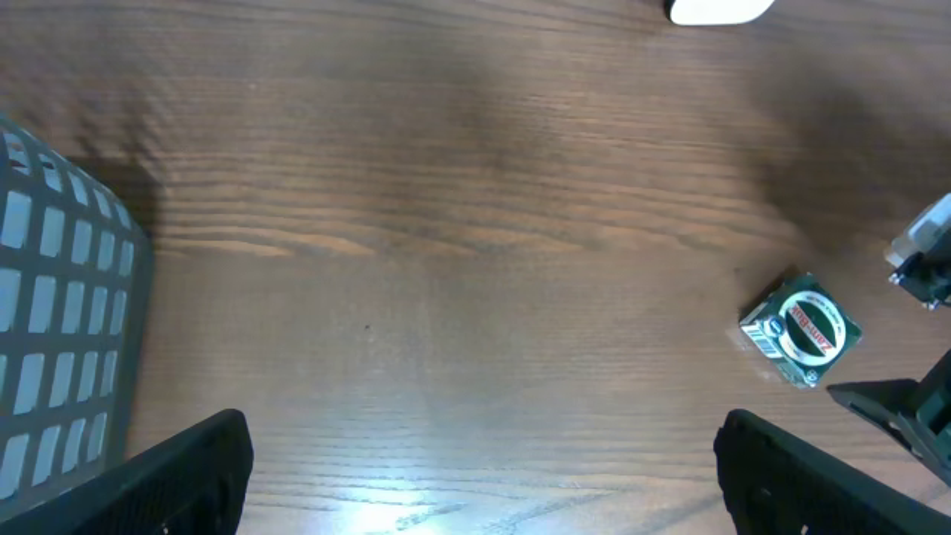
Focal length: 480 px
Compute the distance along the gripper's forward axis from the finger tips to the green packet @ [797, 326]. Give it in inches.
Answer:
Still 9.3 inches.
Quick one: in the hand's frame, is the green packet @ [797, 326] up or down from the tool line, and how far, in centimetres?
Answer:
It's 12.6 centimetres down in the gripper's frame.
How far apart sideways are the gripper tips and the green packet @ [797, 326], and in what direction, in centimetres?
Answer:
From here, 24.0 centimetres to the right.
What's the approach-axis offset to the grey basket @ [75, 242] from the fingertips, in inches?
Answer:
The grey basket @ [75, 242]: 6.2 inches.
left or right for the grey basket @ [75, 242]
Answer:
Hmm, left.
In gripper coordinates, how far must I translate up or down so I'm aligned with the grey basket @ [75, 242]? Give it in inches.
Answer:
Go 1.0 inches down.
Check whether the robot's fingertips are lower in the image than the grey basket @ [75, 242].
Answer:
Yes.
